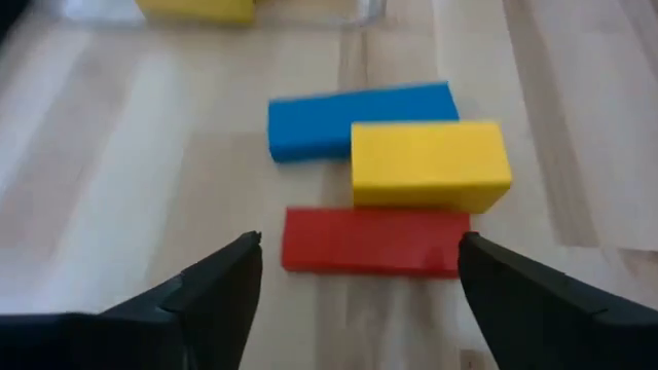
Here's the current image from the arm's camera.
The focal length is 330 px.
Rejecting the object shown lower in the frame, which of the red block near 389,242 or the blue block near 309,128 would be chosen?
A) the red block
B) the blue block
B)
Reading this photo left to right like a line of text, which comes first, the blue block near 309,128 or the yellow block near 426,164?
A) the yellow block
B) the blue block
B)
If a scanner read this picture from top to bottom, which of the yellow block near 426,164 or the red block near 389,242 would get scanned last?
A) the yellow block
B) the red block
B)
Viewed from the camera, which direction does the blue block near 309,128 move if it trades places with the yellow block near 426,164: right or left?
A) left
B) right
B)
